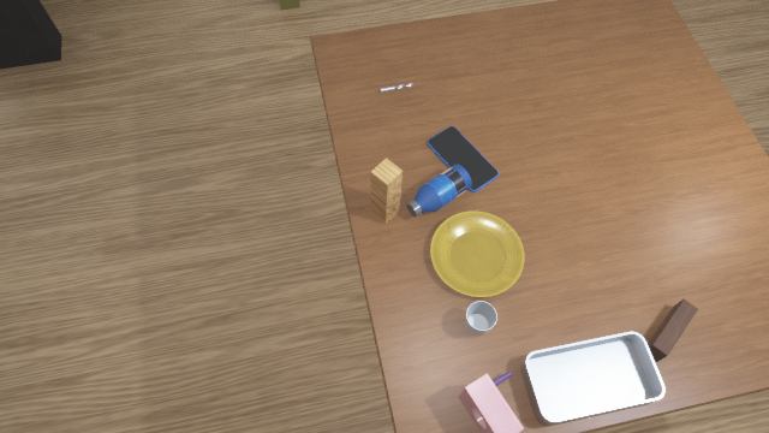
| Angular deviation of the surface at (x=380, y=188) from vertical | 1° |
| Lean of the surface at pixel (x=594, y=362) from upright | 90° |
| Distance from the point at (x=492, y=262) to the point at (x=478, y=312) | 10 cm |
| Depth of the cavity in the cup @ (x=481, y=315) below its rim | 5 cm |
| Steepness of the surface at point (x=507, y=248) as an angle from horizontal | 20° |
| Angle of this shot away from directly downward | 28° |
